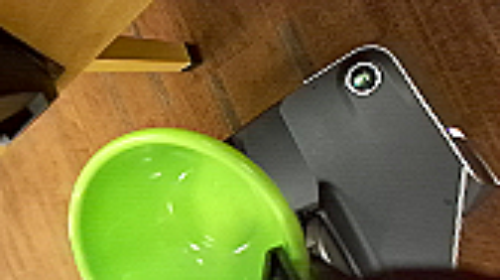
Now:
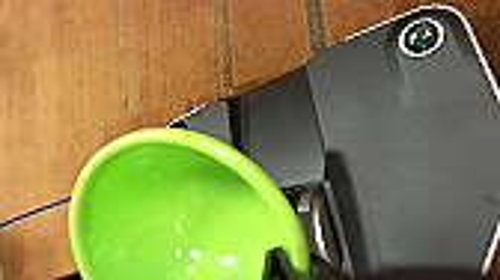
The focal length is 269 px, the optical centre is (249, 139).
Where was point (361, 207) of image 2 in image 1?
[353, 224]
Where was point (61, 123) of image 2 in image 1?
hidden
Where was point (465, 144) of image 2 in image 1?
[419, 161]
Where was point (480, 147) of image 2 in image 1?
[431, 162]
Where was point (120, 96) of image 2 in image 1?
hidden
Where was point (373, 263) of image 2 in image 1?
[373, 266]
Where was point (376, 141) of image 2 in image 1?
[351, 169]
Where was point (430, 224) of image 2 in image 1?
[408, 228]
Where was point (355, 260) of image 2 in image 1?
[359, 267]
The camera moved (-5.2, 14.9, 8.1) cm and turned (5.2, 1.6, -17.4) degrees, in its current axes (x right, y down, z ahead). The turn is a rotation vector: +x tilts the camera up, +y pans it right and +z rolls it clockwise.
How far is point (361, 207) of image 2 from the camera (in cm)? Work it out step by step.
In image 1: (353, 224)
Lens distortion: small
Without the rotation = (353, 224) rotated by (-5.2, -1.6, 17.4) degrees = (314, 278)
Shift in y = 278 − 207 = 71 px
Pixels from centre = 278 − 139 = 139 px
Depth = (focal length × move down − pixels from centre × move ahead) ÷ shift = (269 × 14.9 − 139 × 8.1) ÷ 71 = (4008.1 − 1125.9) ÷ 71 = 2882.2 ÷ 71 = 40.6 cm
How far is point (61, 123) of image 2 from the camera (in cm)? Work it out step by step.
In image 1: hidden, so can't triangulate
Depth by eye ≈ 127.8 cm
